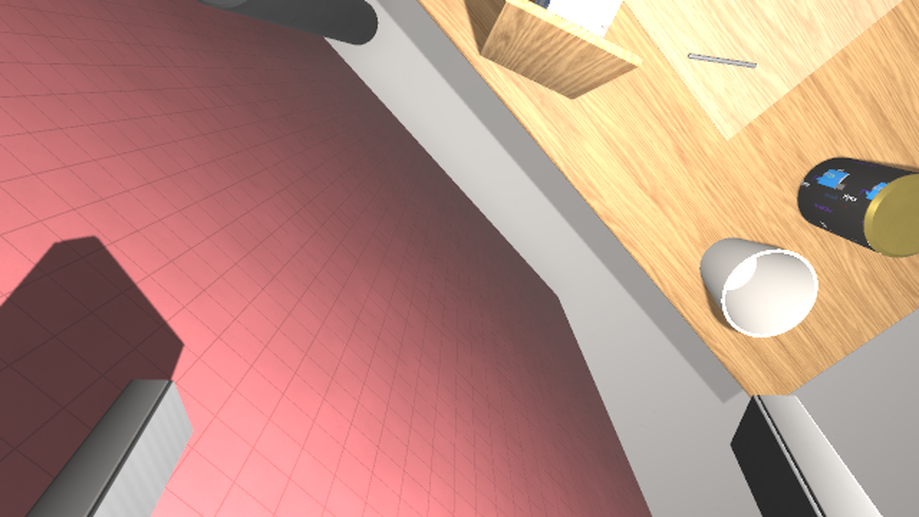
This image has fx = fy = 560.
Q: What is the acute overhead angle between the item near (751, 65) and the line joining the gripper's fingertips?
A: 7 deg
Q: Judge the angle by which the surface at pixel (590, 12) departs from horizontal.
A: 0 deg
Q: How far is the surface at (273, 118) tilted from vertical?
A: 0 deg
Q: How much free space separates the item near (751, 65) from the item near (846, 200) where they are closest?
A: 12.1 centimeters
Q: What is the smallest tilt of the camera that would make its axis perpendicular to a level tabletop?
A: 18 deg
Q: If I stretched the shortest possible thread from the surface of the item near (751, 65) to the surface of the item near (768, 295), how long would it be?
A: 16.9 centimeters
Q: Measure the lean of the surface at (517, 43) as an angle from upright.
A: 11 deg
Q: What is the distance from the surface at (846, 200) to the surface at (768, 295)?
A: 11.9 centimeters
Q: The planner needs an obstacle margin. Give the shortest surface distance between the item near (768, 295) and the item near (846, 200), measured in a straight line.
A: 4.2 centimeters
